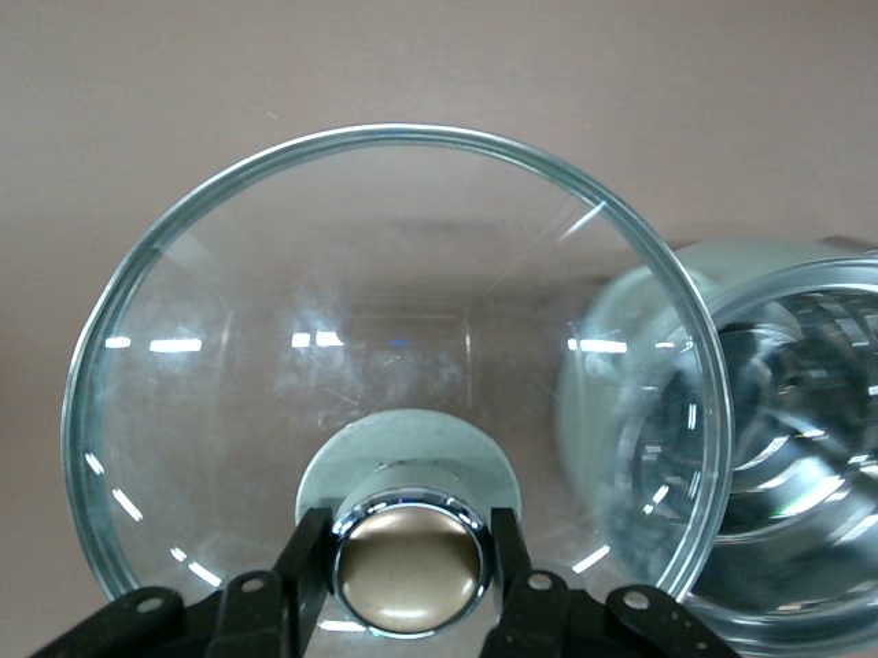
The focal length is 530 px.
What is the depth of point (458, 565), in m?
0.14
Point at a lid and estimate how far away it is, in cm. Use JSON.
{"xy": [181, 418], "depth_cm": 22.2}
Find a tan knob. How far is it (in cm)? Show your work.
Location: (409, 561)
Edge pixels: (338, 570), (480, 570)
Apparent size = 480 - 338 = 142 px
Actual size ~ 3.7 cm
Depth = focal length * actual size / apparent size = 530 * 3.7 / 142 = 13.8 cm
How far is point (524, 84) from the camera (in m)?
0.37
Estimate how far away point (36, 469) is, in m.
0.43
